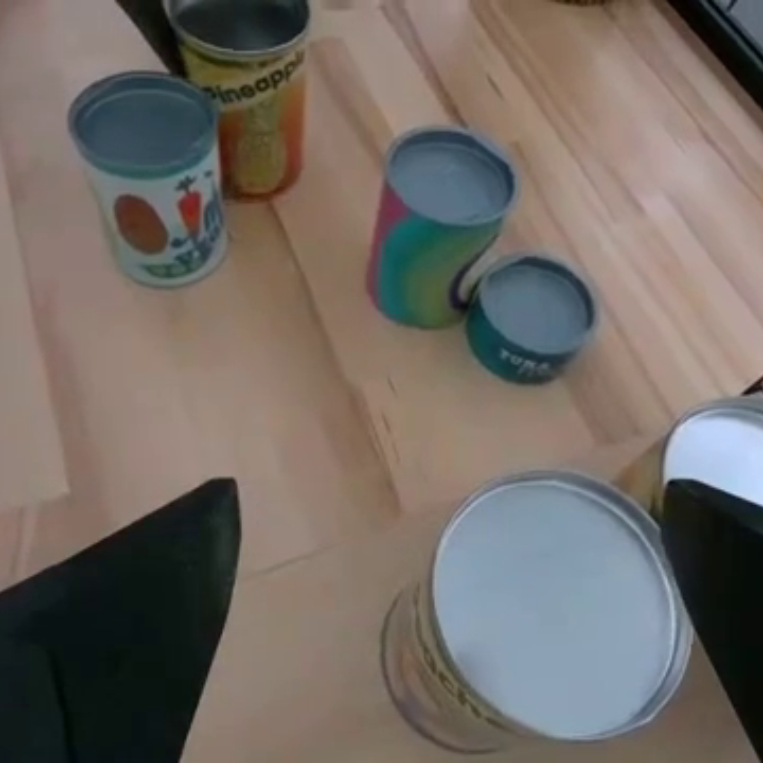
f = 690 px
Query: If the image were flipped vertically, which would be further left, the teal can at (533, 310) or the silver-topped can at (140, 115)?
Result: the silver-topped can
Query: After rotating the image 180 degrees, would the silver-topped can at (140, 115) be shown higher than the teal can at (533, 310)?
Result: no
Query: Horizontally in the camera view, the space between the teal can at (533, 310) and the orange can at (240, 34) lies on which side of the teal can at (533, 310), right or left?
Result: left
Query: If this photo were flipped upside down, would the teal can at (533, 310) appear above the orange can at (240, 34)?
Result: yes
